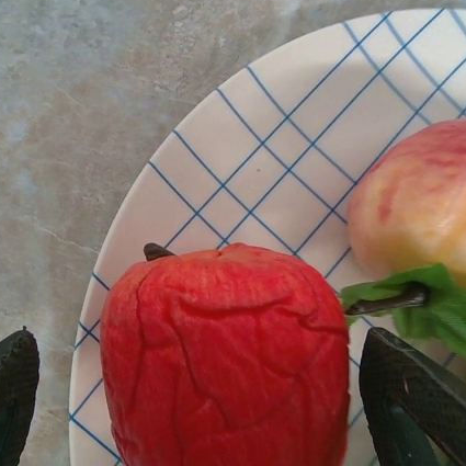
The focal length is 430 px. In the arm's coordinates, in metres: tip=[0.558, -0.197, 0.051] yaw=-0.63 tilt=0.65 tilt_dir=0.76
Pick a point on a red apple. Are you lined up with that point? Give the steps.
Red apple: at (223, 362)
Going straight down, the gripper lands at: (199, 352)
Offset right in the image ≈ 0.002 m
Offset up in the image ≈ 0.001 m
Image right, in the arm's axes = (cos(yaw), sin(yaw)) = (cos(-0.63), sin(-0.63)) = (0.808, -0.589)
Image up, in the arm's axes = (-sin(yaw), cos(yaw)) = (0.589, 0.808)
Move = offset right × image right + offset up × image up = 0.002 × (0.808, -0.589) + 0.001 × (0.589, 0.808) = (0.002, 0.000) m
Target = tip + move = (0.558, -0.197) + (0.002, 0.000) = (0.560, -0.197) m
Distance to move = √(0.002² + 0.000²) = 0.002 m
Lined up (within 0.02 m)? 0.002 < 0.02, so yes
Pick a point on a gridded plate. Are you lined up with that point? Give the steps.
Gridded plate: at (283, 148)
Going straight down, the gripper lands at: (199, 352)
Offset right in the image ≈ 0.033 m
Offset up in the image ≈ 0.059 m
Image right, in the arm's axes = (cos(yaw), sin(yaw)) = (cos(-0.63), sin(-0.63)) = (0.808, -0.589)
Image up, in the arm's axes = (-sin(yaw), cos(yaw)) = (0.589, 0.808)
Move = offset right × image right + offset up × image up = 0.033 × (0.808, -0.589) + 0.059 × (0.589, 0.808) = (0.061, 0.028) m
Target = tip + move = (0.558, -0.197) + (0.061, 0.028) = (0.619, -0.169) m
Distance to move = √(0.061² + 0.028²) = 0.067 m
Lined up (within 0.02 m)? 0.067 ≥ 0.02, so no
